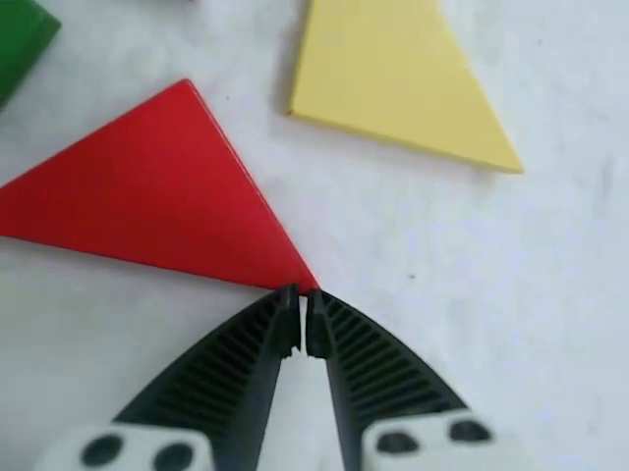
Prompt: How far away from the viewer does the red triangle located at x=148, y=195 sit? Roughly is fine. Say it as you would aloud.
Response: One hundred thirteen millimetres.

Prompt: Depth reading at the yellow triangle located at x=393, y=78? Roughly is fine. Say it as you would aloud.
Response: One hundred eighteen millimetres.

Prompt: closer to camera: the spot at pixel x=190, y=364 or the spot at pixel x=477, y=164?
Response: The spot at pixel x=190, y=364.

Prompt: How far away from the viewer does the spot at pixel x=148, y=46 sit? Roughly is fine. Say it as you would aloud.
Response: One hundred seventeen millimetres.

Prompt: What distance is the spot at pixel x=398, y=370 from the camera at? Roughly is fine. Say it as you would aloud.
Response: Ninety-four millimetres.

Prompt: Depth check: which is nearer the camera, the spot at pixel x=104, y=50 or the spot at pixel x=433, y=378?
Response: The spot at pixel x=433, y=378.

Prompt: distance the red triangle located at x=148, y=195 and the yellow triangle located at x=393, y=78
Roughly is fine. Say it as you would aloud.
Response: Seventy millimetres.

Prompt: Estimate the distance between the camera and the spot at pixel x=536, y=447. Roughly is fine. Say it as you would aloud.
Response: One hundred fifty-five millimetres.

